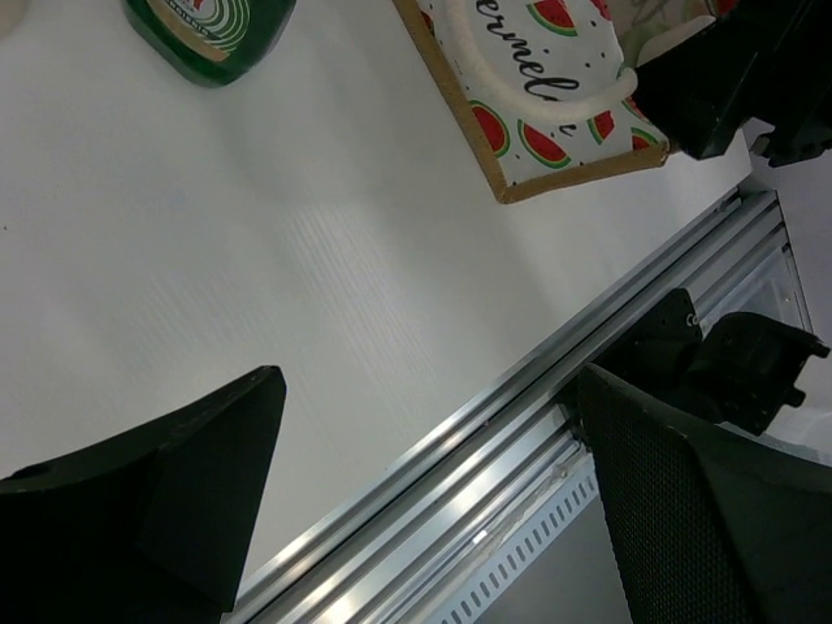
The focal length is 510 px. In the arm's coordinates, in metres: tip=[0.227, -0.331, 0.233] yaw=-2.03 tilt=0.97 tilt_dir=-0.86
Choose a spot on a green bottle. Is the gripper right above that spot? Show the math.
Green bottle: at (209, 31)
Spot straight below the gripper: (268, 340)
Offset right in the image ≈ -0.044 m
Offset up in the image ≈ 0.157 m
Image right, in the arm's axes = (cos(yaw), sin(yaw)) = (cos(-2.03), sin(-2.03)) = (-0.443, -0.896)
Image up, in the arm's axes = (-sin(yaw), cos(yaw)) = (0.896, -0.443)
Move = offset right × image right + offset up × image up = -0.044 × (-0.443, -0.896) + 0.157 × (0.896, -0.443) = (0.160, -0.030) m
Target = tip + move = (0.227, -0.331) + (0.160, -0.030) = (0.387, -0.361) m
Distance to move = √(0.160² + (-0.030)²) = 0.163 m
Lined up (within 0.02 m)? 0.163 ≥ 0.02, so no
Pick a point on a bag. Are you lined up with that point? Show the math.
Bag: at (546, 98)
Spot straight below the gripper: (268, 340)
Offset right in the image ≈ 0.150 m
Offset up in the image ≈ 0.152 m
Image right, in the arm's axes = (cos(yaw), sin(yaw)) = (cos(-2.03), sin(-2.03)) = (-0.443, -0.896)
Image up, in the arm's axes = (-sin(yaw), cos(yaw)) = (0.896, -0.443)
Move = offset right × image right + offset up × image up = 0.150 × (-0.443, -0.896) + 0.152 × (0.896, -0.443) = (0.070, -0.202) m
Target = tip + move = (0.227, -0.331) + (0.070, -0.202) = (0.297, -0.533) m
Distance to move = √(0.070² + (-0.202)²) = 0.214 m
Lined up (within 0.02 m)? 0.214 ≥ 0.02, so no
